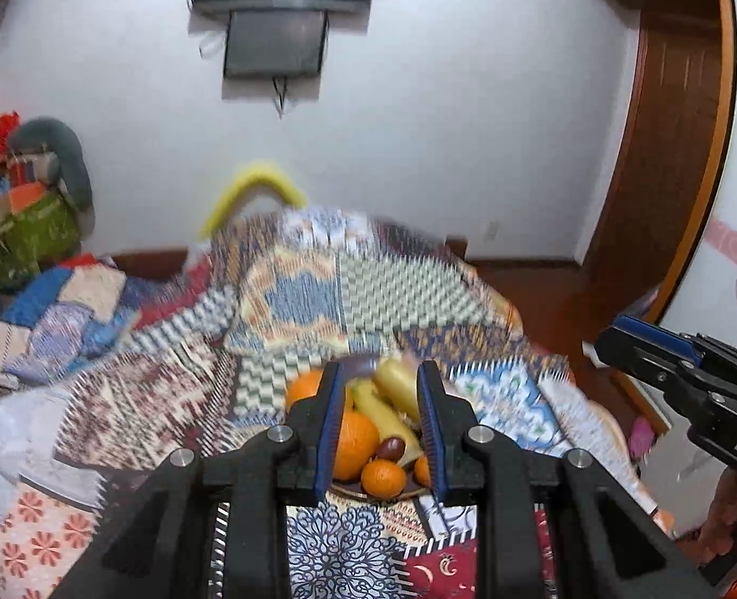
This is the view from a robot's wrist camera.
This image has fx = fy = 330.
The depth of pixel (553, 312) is 163 centimeters.
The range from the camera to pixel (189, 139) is 113 centimeters.
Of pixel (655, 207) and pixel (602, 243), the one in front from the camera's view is pixel (655, 207).
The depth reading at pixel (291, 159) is 132 centimeters.
